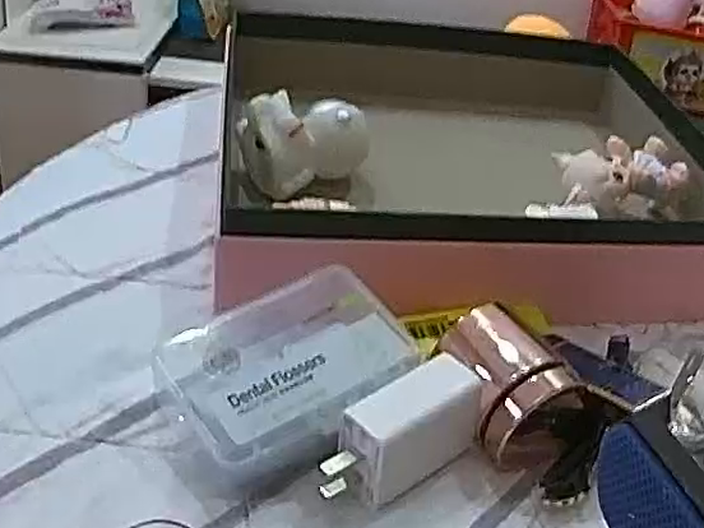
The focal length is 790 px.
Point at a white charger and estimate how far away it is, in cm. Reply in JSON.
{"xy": [401, 425], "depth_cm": 25.3}
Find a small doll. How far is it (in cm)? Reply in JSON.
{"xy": [623, 171], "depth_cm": 40.2}
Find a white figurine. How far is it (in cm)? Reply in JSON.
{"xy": [299, 138], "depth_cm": 40.1}
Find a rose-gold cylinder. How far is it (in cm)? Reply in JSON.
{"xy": [508, 376], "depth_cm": 27.5}
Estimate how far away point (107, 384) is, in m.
0.301
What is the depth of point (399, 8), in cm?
153.1
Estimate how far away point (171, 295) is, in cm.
35.1
